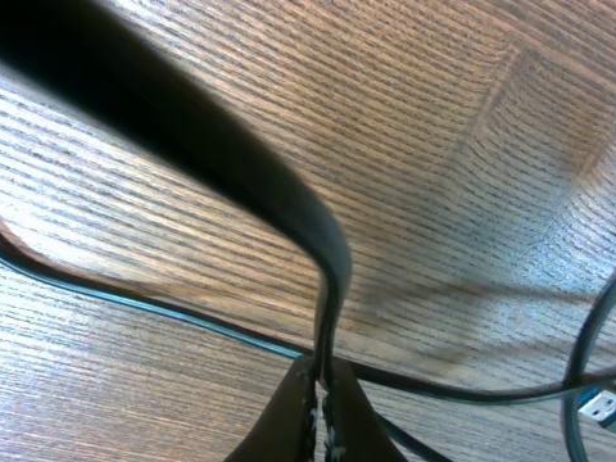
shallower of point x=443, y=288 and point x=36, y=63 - point x=36, y=63
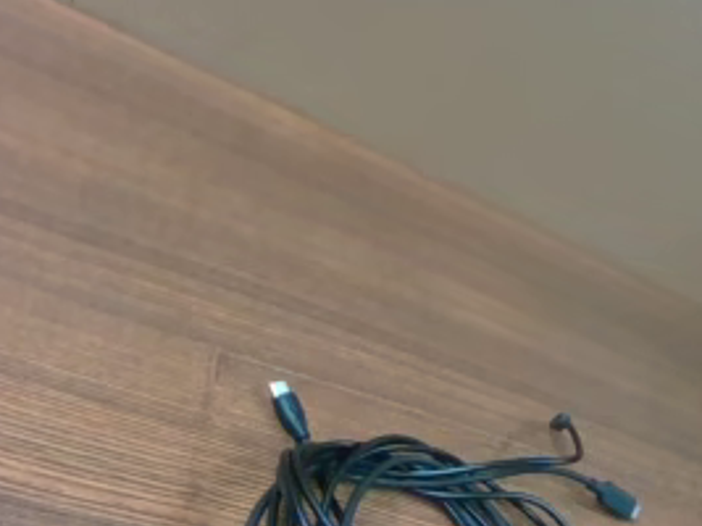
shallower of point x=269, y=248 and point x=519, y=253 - point x=269, y=248
